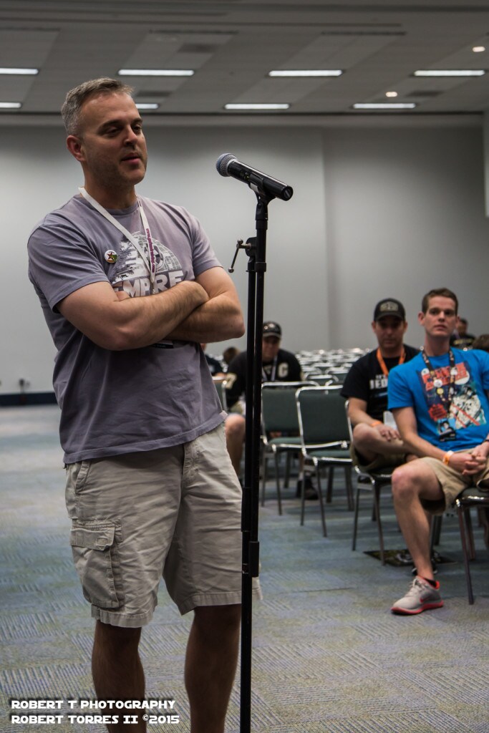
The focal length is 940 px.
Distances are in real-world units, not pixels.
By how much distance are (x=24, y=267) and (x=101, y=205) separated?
1583 centimetres

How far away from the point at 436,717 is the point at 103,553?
1.39 m

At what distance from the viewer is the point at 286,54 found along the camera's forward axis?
1322 centimetres

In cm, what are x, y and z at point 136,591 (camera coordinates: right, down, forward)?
(-23, 48, 200)

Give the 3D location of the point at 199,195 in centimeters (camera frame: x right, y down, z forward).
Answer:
(-87, -332, 1811)

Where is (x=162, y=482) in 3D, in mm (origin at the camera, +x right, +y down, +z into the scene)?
(-179, 256, 2057)

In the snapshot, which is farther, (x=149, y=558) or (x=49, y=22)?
(x=49, y=22)

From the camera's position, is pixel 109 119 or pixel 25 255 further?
pixel 25 255

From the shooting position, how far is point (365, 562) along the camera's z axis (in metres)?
4.93

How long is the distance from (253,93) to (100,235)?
14333 millimetres

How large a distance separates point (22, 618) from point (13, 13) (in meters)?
8.77

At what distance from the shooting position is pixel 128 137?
2074 mm

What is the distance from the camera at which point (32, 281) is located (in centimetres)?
213

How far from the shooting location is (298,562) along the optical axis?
5.00 m

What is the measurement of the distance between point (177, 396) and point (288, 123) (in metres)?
16.9

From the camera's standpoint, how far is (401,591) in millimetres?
4348

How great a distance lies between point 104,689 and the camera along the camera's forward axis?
79.7 inches

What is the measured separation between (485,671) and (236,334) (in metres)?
1.74

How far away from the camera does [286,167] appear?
60.5ft

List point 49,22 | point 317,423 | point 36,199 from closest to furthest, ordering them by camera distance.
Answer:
1. point 317,423
2. point 49,22
3. point 36,199

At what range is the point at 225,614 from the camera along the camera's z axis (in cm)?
212

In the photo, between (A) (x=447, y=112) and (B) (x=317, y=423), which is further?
(A) (x=447, y=112)

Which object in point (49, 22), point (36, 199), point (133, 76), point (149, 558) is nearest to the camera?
point (149, 558)
